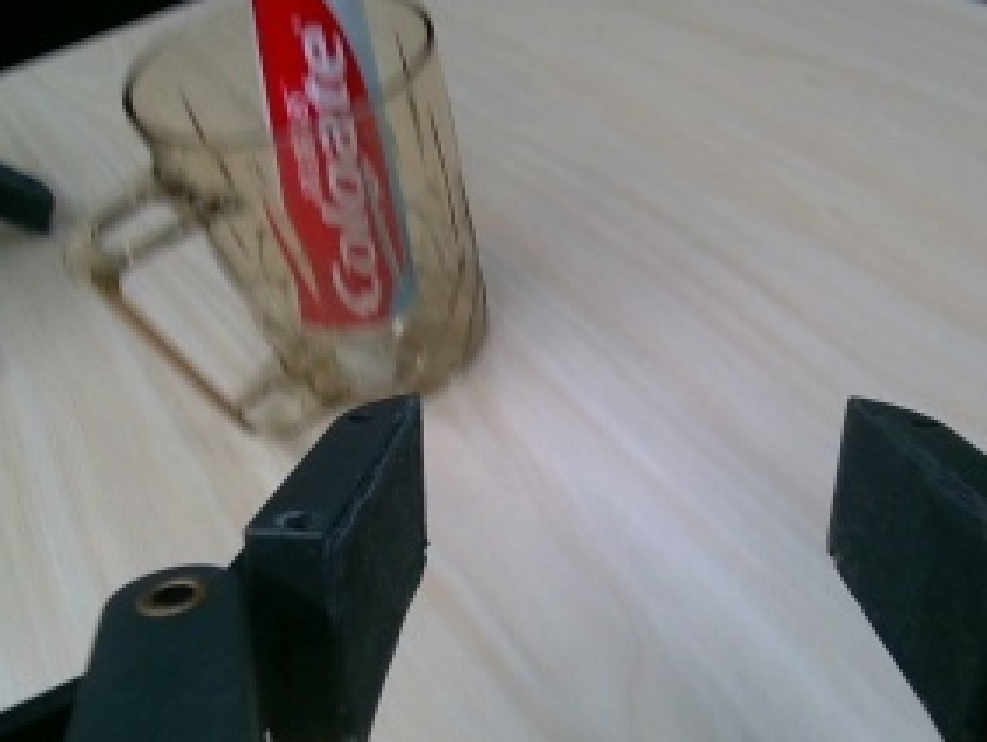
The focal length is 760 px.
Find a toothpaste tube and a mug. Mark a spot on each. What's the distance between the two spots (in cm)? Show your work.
Toothpaste tube: pixel (323, 92), depth: about 18.4 cm
Mug: pixel (337, 365), depth: about 23.1 cm
Gap across the image: about 6.5 cm
Depth gap = 23.1 - 18.4 = 4.7 cm
Distance = sqrt(gap across the image^2 + depth gap^2) = sqrt(6.5^2 + 4.7^2) = 8.0 cm
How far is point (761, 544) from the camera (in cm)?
20.4
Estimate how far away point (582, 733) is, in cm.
17.9
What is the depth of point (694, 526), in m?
0.210
